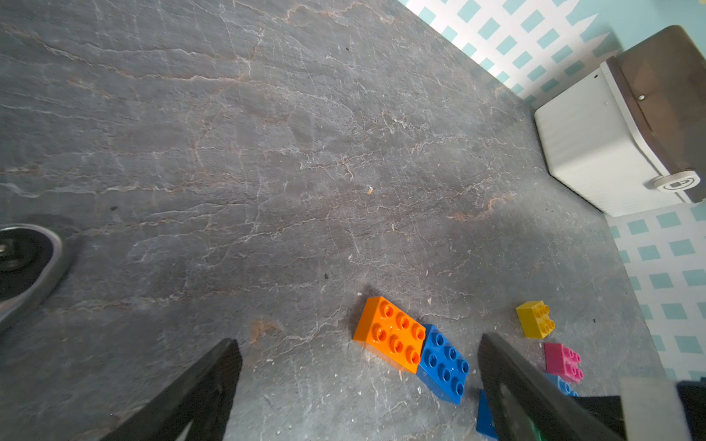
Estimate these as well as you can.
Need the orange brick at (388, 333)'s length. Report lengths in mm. Approx. 51 millimetres.
